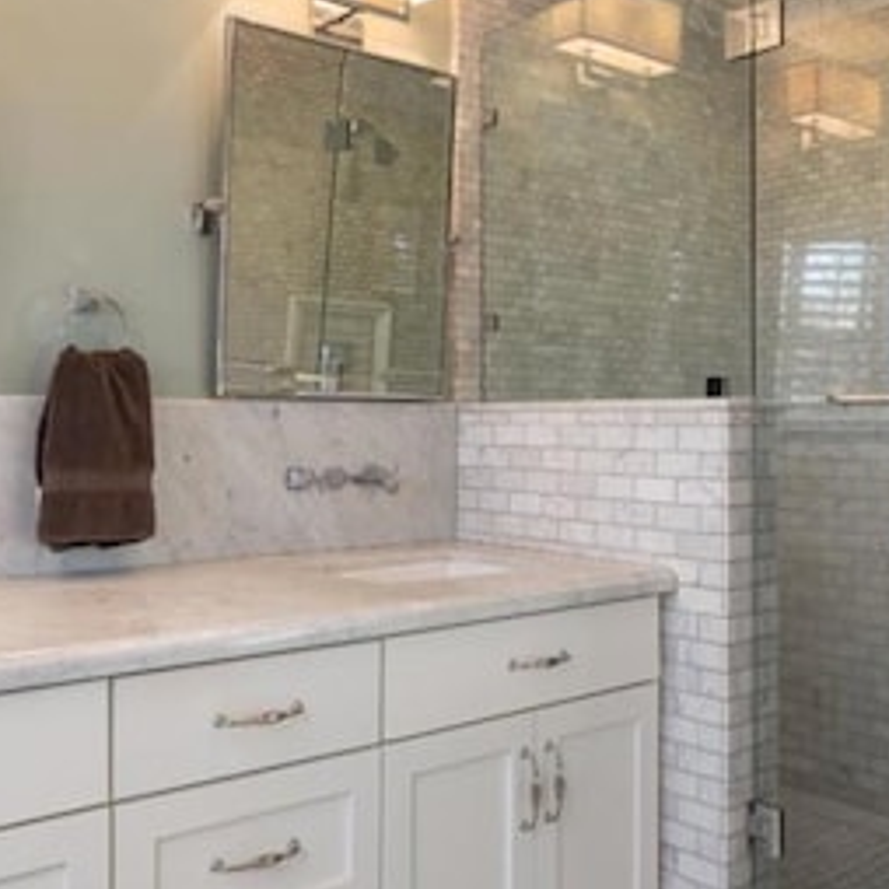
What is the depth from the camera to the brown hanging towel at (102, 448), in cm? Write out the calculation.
Edge pixels: (92, 348), (96, 548)
Actual size parallel to the image plane: about 37.0 cm
Apparent size = sqrt((96 - 92)^2 + (548 - 348)^2) = 200 px
Focal length: about 1100 px
Distance = focal length * actual size / apparent size = 1100 * 37.0 / 200 = 203.5 cm
